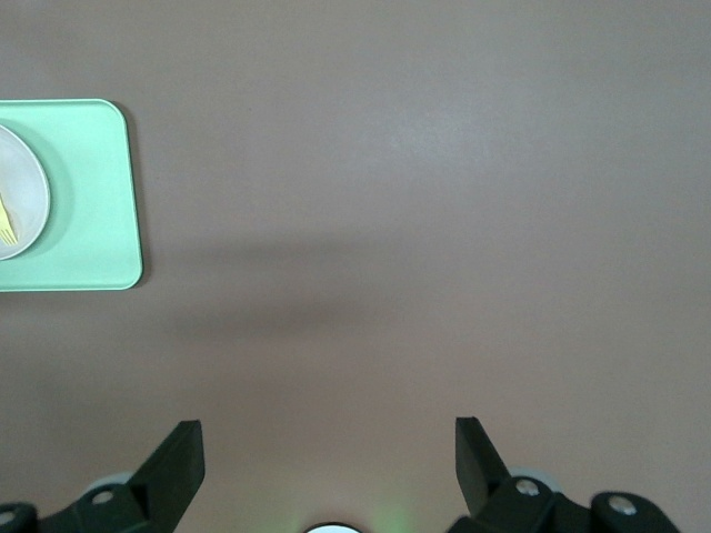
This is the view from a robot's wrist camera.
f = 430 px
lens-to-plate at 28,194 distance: 23.9 inches
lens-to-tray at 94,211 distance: 24.1 inches
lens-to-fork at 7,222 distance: 24.1 inches
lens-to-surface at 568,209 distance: 23.5 inches
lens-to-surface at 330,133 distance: 23.0 inches
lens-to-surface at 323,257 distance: 24.4 inches
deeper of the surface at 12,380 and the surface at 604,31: The surface at 12,380
